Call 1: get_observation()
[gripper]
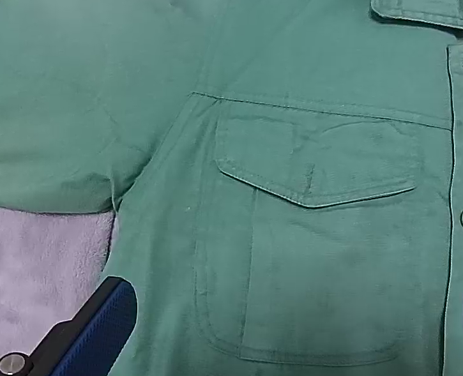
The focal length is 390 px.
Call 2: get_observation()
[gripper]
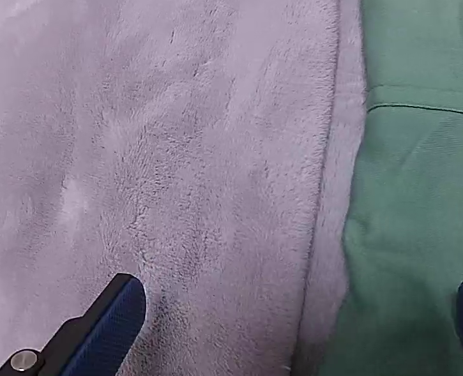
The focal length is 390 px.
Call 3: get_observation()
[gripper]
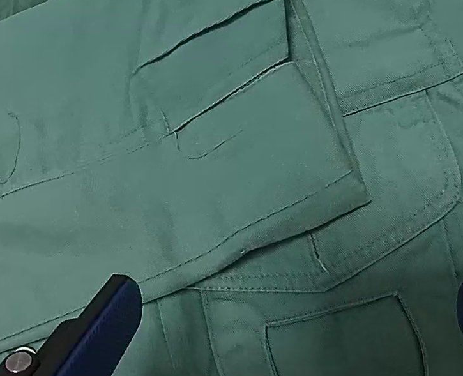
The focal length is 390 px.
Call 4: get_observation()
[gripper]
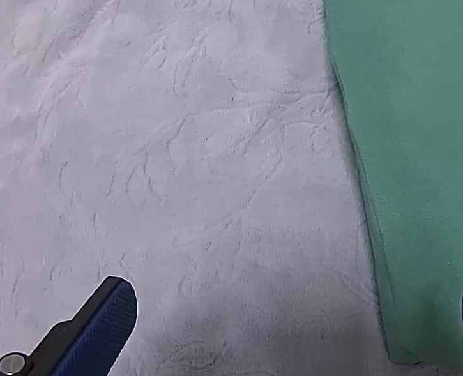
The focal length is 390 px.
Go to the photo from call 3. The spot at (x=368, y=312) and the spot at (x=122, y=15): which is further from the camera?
The spot at (x=122, y=15)
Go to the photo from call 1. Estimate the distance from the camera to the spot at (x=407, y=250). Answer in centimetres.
21.0 cm
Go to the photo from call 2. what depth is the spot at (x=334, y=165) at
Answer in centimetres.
12.2 cm
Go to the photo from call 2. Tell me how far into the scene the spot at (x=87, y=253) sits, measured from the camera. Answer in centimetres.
13.6 cm
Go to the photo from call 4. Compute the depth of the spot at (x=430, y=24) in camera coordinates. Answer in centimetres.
16.1 cm
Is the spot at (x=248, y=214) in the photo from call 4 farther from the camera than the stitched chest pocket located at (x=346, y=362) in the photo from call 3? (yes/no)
Yes
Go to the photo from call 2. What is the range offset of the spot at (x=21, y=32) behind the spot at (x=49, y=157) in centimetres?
2.8 cm
